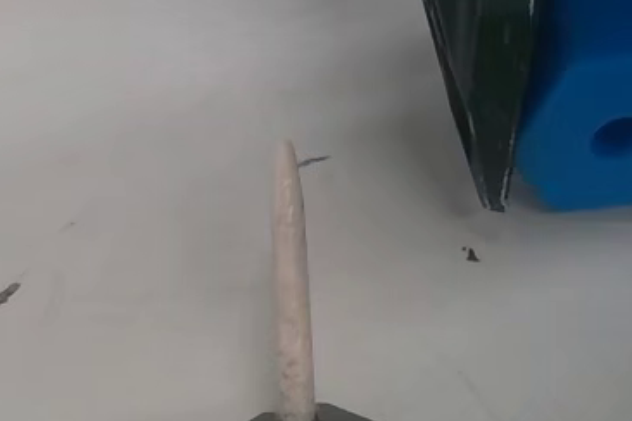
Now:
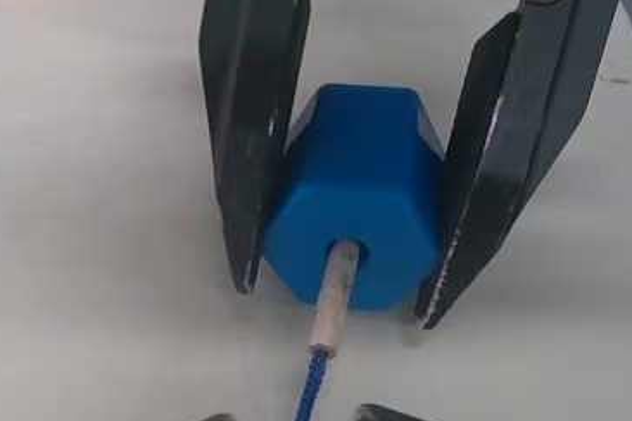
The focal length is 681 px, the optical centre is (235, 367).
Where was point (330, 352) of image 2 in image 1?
moved
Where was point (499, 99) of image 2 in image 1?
out of view
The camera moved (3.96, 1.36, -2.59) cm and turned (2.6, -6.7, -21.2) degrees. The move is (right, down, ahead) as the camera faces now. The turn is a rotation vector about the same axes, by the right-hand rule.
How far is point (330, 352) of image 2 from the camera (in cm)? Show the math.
In image 1: it moved, so can't triangulate
Depth ~ 11.1 cm
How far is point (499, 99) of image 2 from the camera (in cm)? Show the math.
In image 1: out of view, so can't triangulate
Depth ~ 9.8 cm
